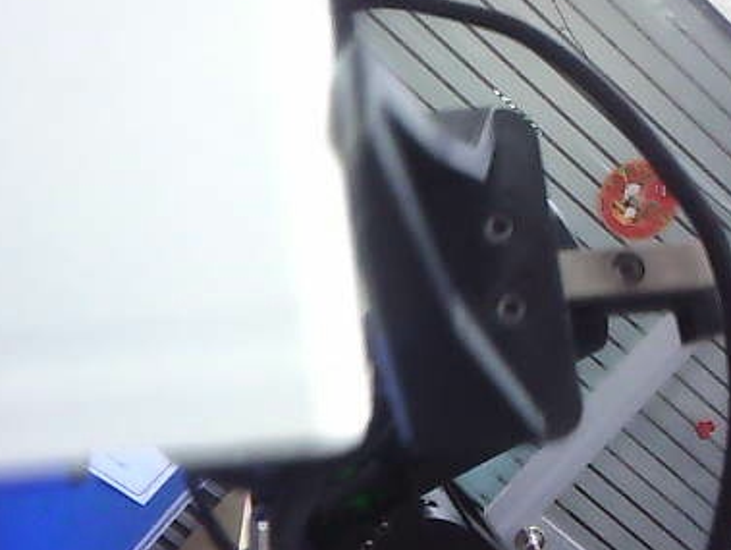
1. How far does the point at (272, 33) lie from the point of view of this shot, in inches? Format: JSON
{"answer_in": 3.2}
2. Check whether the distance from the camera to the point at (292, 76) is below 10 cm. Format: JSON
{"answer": true}
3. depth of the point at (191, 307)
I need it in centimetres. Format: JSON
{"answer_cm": 8.4}
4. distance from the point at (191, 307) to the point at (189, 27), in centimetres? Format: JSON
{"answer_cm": 2.7}
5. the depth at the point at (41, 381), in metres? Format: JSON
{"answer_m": 0.084}
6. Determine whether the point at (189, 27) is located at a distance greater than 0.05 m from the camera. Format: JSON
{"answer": true}
